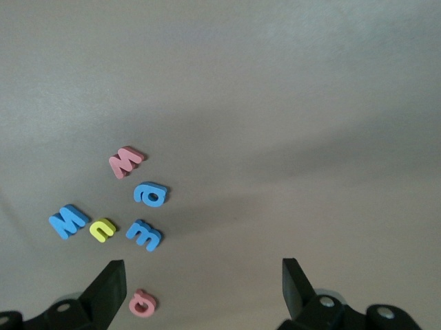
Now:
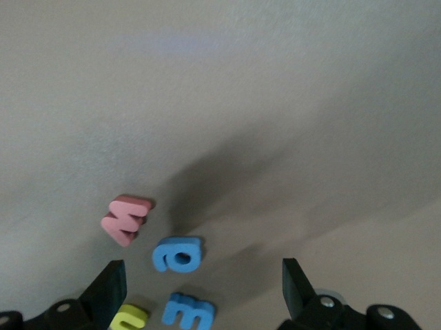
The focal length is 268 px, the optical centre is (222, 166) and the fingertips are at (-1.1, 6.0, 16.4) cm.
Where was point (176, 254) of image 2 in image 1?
[150, 193]
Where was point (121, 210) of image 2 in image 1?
[125, 155]
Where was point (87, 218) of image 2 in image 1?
[100, 153]
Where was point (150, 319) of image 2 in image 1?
[118, 231]
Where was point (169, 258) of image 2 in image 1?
[145, 194]
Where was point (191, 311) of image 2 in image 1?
[147, 233]
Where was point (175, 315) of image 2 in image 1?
[135, 233]
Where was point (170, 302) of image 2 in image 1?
[135, 223]
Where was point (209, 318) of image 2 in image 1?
[156, 241]
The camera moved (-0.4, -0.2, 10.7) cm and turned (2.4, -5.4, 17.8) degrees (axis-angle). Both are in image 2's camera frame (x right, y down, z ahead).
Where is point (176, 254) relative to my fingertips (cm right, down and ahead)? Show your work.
In image 1: (150, 193)
Lens distortion: small
Corrected for the turn = (150, 193) rotated by (-2.4, 5.4, -17.8) degrees = (189, 220)
Parallax in y = 220 − 254 = -34 px
Pixels from centre = 220 − 166 = 54 px
Depth = (focal length × move down − pixels from centre × move ahead) ÷ parallax = (268 × (-0.2) − 54 × 10.7) ÷ (-34) = (-53.6 − 577.8) ÷ (-34) = -631.4 ÷ (-34) = 18.6 cm
Right of the camera = (x − centre x) × depth ÷ focal length = (176 − 222) × 18.6 ÷ 268 = -3.2 cm
Down from the camera = (y − centre y) × depth ÷ focal length = (254 − 166) × 18.6 ÷ 268 = 6.1 cm
Offset = (right, down, depth) − fingertips = (-3.2, 6.1, 18.6) − (-1.1, 6.0, 16.4) = (-2.1, 0.1, 2.2) cm
If I closed now, would that point be between the fingertips? no
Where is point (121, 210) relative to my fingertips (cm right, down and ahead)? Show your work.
In image 1: (125, 155)
Lens distortion: small
Corrected for the turn = (125, 155) rotated by (-2.4, 5.4, -17.8) degrees = (155, 192)
Parallax in x = 155 − 121 = 34 px
Pixels from centre = 155 − 222 = -67 px
Depth = (focal length × move right − pixels from centre × move ahead) ÷ parallax = (268 × (-0.4) − (-67) × 10.7) ÷ 34 = (-107.2 − (-716.9)) ÷ 34 = 609.7 ÷ 34 = 17.9 cm
Right of the camera = (x − centre x) × depth ÷ focal length = (121 − 222) × 17.9 ÷ 268 = -6.7 cm
Down from the camera = (y − centre y) × depth ÷ focal length = (210 − 166) × 17.9 ÷ 268 = 2.9 cm
Offset = (right, down, depth) − fingertips = (-6.7, 2.9, 17.9) − (-1.1, 6.0, 16.4) = (-5.6, -3.1, 1.5) cm
If I closed now, would that point be between the fingertips? no
